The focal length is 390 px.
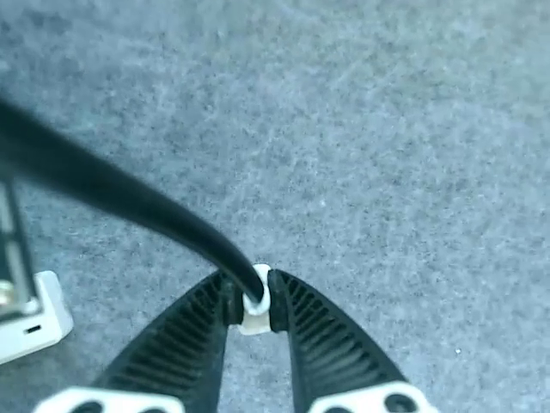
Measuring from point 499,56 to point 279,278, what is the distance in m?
0.153

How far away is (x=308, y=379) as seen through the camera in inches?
3.31

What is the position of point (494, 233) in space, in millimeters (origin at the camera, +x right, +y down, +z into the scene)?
(99, 13, 184)

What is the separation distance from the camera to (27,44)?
0.168 metres

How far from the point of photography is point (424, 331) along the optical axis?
0.182 m

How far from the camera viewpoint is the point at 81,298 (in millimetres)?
171

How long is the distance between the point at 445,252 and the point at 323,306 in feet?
0.325

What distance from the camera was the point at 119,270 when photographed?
17.2 cm

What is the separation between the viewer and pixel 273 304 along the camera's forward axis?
118mm

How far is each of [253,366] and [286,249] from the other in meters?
0.055

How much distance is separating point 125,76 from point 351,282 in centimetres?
13.7

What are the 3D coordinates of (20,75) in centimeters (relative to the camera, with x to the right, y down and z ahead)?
(-11.5, -5.7, 16.8)

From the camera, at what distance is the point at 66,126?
16.9cm

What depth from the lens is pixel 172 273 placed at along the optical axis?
6.80 inches

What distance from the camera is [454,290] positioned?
0.182 metres

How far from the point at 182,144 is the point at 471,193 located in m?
0.135

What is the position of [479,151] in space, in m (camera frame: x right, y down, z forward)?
(0.092, -0.026, 0.183)

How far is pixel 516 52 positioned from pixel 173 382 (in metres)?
0.203
